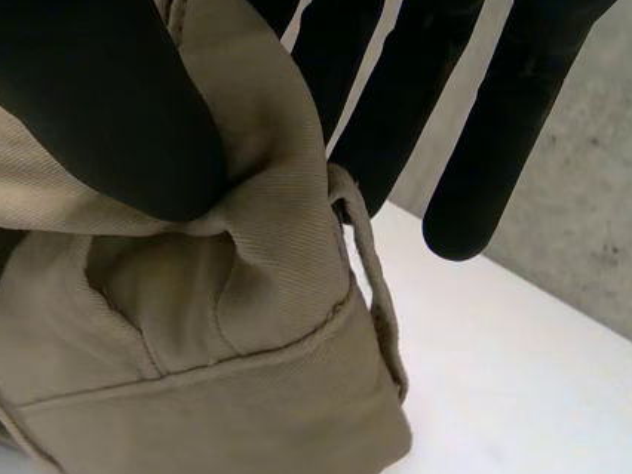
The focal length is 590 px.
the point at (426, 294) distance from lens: 59.5 cm
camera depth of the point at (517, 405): 50.6 cm
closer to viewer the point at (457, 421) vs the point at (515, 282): the point at (457, 421)
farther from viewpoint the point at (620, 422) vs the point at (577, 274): the point at (577, 274)
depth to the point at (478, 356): 54.2 cm
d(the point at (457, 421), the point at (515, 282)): 25.2 cm
